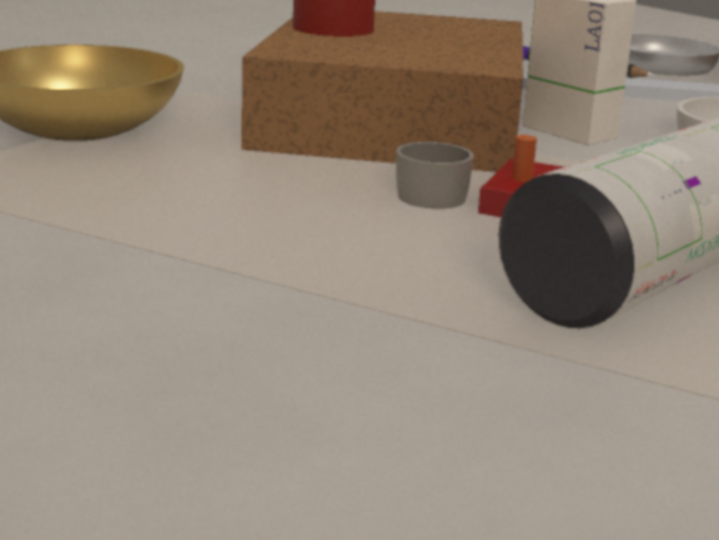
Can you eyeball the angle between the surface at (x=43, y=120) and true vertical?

about 39 deg

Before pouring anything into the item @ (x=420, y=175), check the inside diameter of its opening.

about 3 cm

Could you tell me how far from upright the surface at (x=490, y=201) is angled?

about 0 deg

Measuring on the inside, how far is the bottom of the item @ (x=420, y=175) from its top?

about 2 cm

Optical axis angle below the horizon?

about 23 deg

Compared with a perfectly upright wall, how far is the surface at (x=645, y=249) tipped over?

about 15 deg

